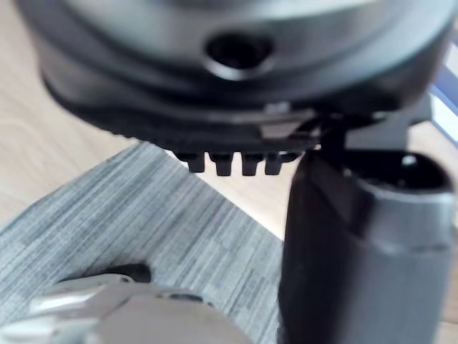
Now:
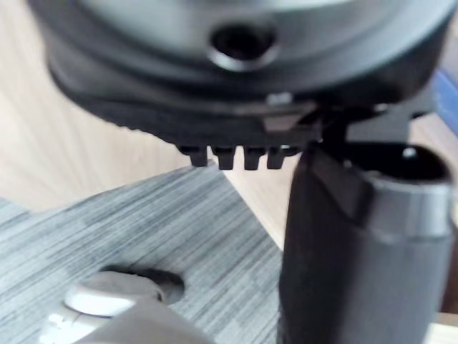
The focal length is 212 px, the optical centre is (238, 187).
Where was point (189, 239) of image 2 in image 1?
[143, 227]
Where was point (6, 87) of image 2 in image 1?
out of view
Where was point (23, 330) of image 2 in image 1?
out of view
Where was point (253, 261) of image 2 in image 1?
[215, 227]
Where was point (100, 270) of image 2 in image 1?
[55, 283]
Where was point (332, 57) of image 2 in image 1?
moved
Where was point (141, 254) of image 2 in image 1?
[95, 256]
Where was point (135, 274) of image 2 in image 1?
[94, 275]
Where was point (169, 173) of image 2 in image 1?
[101, 166]
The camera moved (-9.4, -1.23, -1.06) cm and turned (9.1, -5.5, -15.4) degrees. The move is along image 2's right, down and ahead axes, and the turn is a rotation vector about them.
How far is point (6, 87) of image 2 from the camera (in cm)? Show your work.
Match in image 1: out of view, so can't triangulate
Depth ≈ 19.8 cm
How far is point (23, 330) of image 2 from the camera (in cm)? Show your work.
Match in image 1: out of view, so can't triangulate
Depth ≈ 40.9 cm
